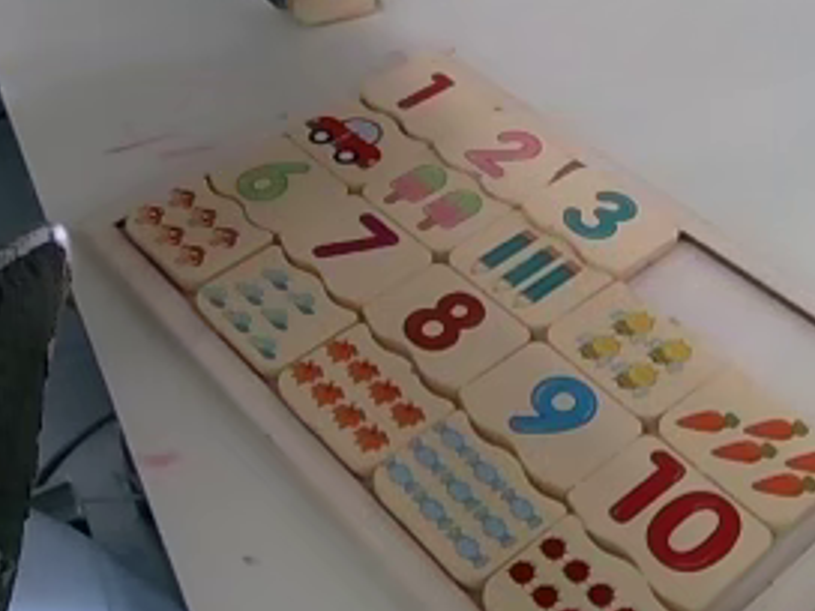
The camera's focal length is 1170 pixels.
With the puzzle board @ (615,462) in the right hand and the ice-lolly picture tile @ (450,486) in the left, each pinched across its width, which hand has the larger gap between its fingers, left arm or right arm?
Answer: Right arm
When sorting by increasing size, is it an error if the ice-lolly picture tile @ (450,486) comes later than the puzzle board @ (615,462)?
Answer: Yes
